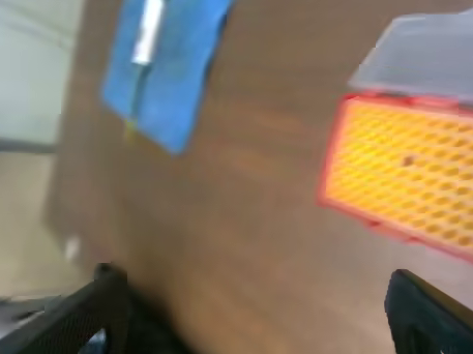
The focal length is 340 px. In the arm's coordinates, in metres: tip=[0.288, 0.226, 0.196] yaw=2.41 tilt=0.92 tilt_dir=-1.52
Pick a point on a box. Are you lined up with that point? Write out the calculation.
Box: pixel (437, 178)
Spot straight below the gripper: (424, 242)
Offset right in the picture ~ 0.009 m
Offset up in the picture ~ 0.040 m
Picture right, in the arm's axes = (cos(yaw), sin(yaw)) = (cos(2.41), sin(2.41)) = (-0.744, 0.668)
Picture up, in the arm's axes = (-sin(yaw), cos(yaw)) = (-0.668, -0.744)
Move = offset right * picture right + offset up * picture up = 0.009 * (-0.744, 0.668) + 0.040 * (-0.668, -0.744) = (-0.033, -0.024) m
Target = tip + move = (0.288, 0.226) + (-0.033, -0.024) = (0.255, 0.202) m
Distance to move = sqrt((-0.033)**2 + (-0.024)**2) = 0.041 m
Lined up (within 0.02 m)? 0.041 >= 0.02, so no
